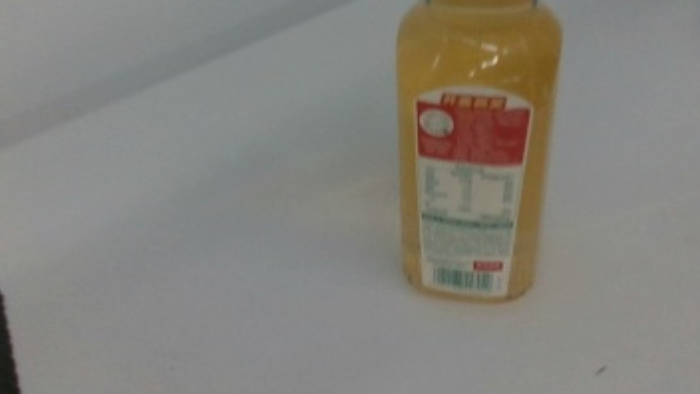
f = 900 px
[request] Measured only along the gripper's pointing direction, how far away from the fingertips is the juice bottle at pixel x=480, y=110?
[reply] 20.1 centimeters
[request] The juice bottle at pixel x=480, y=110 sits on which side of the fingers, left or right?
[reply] right
